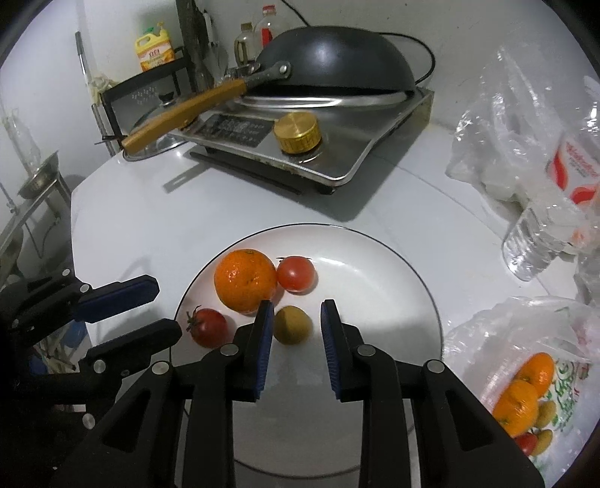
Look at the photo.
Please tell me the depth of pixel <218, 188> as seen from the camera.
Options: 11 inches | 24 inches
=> 11 inches
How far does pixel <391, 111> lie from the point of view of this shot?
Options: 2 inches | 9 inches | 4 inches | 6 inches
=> 9 inches
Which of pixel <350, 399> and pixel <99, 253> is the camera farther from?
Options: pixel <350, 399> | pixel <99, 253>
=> pixel <99, 253>
